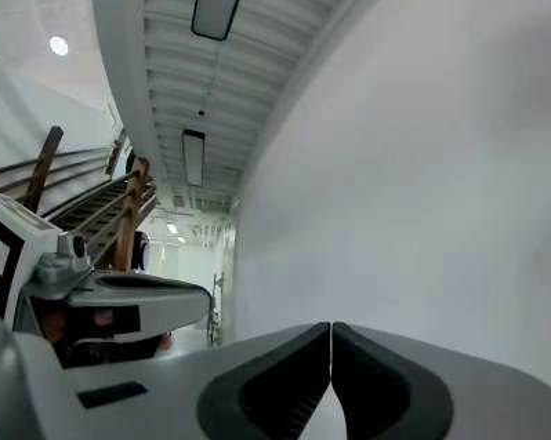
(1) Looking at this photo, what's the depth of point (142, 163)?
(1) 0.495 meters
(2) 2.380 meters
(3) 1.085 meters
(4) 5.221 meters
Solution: 2
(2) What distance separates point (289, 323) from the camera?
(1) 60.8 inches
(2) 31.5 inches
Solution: 2
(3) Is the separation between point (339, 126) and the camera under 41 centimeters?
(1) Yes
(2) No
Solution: 2
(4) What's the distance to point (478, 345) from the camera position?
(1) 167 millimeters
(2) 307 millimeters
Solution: 1
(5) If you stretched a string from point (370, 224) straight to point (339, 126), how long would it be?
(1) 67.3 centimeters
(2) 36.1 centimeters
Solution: 2
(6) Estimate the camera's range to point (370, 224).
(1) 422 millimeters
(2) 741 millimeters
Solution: 1
